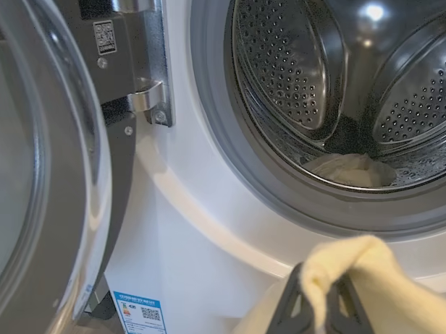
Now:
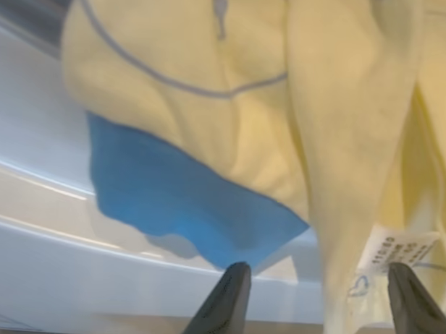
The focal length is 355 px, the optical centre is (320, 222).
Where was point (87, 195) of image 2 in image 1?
[268, 254]
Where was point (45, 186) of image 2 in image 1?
[258, 249]
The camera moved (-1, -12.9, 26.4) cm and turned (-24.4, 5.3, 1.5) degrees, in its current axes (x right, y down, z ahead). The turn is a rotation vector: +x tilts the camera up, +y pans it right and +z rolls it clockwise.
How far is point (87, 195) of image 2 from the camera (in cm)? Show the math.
Match in image 1: (268, 254)
Lens distortion: small
Corrected for the turn = (268, 254) rotated by (24.4, -5.3, -1.5) degrees = (228, 99)
Disparity in x = 228 - 87 = 141 px
Pixels from centre = 228 - 320 = -92 px
Depth = (focal length * move right - pixels from centre * move ahead) / disparity = (355 * (-1) - (-92) * 26.4) / 141 = (-355 - (-2428.8)) / 141 = 2073.8 / 141 = 14.7 cm
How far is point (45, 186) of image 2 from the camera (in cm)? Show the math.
Match in image 1: (258, 249)
Lens distortion: too large to triangulate
Depth by eye: about 13.3 cm
